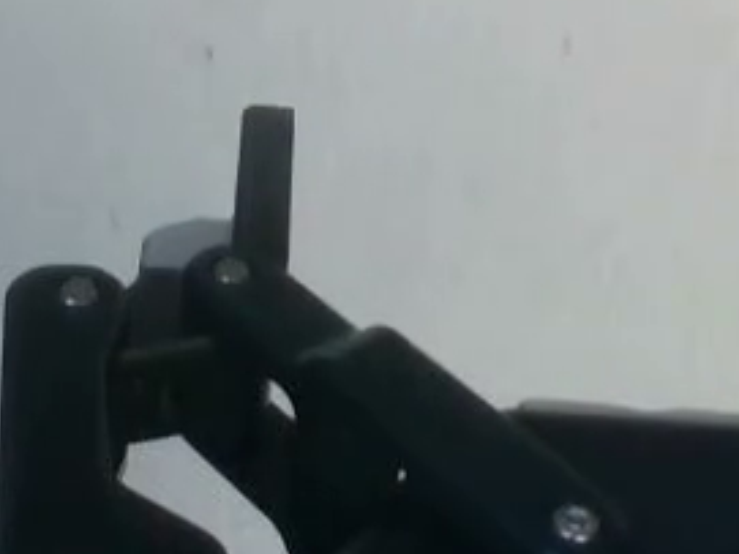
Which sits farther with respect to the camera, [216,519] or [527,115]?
[216,519]

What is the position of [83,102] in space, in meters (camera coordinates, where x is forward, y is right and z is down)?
(0.560, -0.096, -0.058)

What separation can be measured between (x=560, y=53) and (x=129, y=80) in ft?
0.466

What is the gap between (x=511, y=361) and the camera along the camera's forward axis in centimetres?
60.2

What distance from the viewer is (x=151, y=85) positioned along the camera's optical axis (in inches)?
21.93

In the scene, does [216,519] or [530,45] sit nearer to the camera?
[530,45]

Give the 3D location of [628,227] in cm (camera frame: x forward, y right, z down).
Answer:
(57.6, 9.0, -1.7)

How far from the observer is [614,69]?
1.801ft

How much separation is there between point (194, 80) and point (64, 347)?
392 millimetres

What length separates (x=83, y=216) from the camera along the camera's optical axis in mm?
581

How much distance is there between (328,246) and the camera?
1.913 ft

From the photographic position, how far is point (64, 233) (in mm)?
584

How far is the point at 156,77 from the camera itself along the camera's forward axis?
0.555 m

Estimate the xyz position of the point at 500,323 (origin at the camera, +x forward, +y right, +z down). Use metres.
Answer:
(0.595, 0.047, 0.017)

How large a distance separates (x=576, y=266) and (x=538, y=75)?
72 millimetres

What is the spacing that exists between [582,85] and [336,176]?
8.8 cm

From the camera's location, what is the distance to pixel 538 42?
545 millimetres

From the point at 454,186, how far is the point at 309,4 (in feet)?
0.261

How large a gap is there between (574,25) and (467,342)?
4.81 inches

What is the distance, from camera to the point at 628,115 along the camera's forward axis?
1.825 ft
